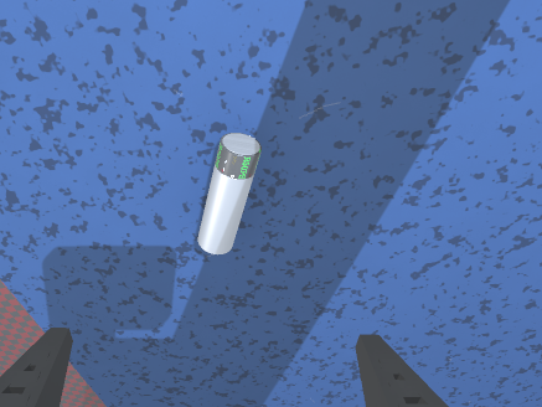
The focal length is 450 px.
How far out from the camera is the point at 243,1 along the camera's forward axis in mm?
190

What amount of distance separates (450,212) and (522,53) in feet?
0.31

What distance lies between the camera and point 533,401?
43.5 cm

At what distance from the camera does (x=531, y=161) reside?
0.854ft

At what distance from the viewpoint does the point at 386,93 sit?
22.5 cm

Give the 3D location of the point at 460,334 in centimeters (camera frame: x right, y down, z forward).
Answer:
(13.6, 9.5, 36.2)

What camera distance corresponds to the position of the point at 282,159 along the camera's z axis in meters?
0.24

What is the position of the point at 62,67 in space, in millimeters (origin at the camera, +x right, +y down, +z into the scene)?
(-98, -64, 199)

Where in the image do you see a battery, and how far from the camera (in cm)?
(228, 191), 23.0 cm

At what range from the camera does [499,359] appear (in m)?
0.39

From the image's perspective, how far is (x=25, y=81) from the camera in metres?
0.20

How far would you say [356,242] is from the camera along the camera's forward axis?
0.954ft
